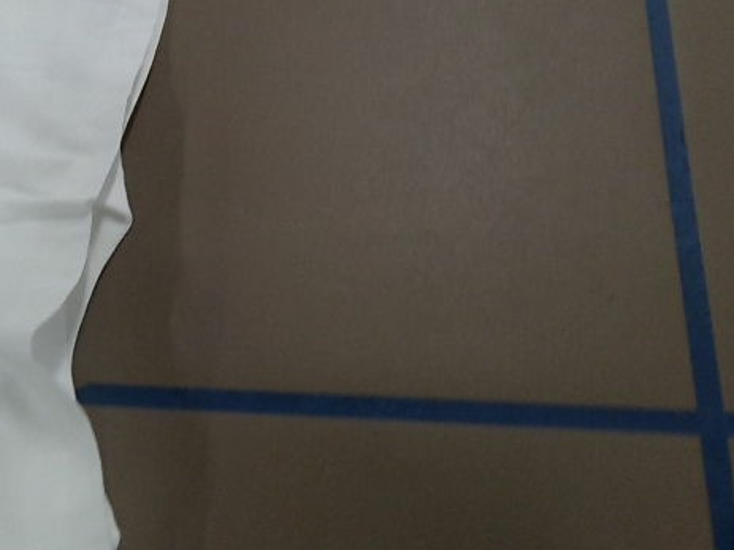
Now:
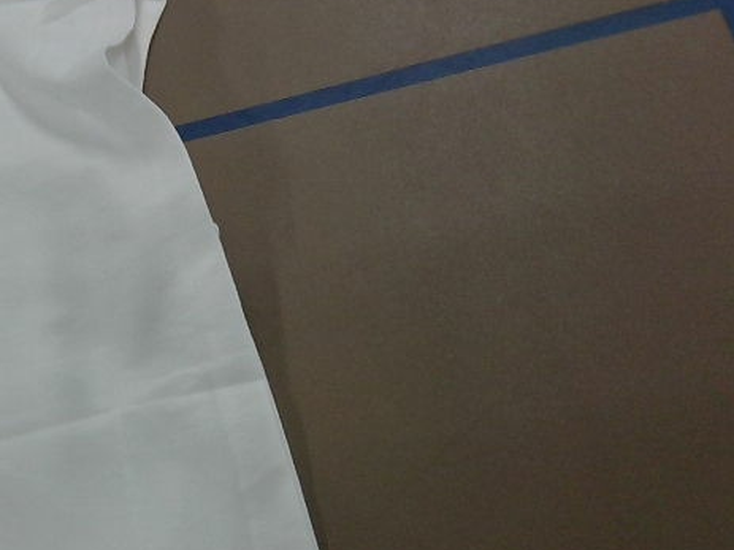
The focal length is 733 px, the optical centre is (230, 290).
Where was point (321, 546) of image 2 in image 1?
out of view
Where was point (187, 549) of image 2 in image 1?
out of view
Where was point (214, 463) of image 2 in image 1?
out of view
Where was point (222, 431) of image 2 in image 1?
out of view
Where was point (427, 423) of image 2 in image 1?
out of view
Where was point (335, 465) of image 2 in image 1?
out of view
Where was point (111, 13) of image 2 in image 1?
[64, 228]
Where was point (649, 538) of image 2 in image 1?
out of view
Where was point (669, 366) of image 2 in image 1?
out of view
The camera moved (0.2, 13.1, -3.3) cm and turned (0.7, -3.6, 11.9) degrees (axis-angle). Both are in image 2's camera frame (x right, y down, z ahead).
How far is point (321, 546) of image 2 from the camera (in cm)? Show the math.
Match in image 1: out of view, so can't triangulate
Depth ~ 27.1 cm
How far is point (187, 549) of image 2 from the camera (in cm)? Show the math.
Match in image 1: out of view, so can't triangulate
Depth ~ 28.0 cm
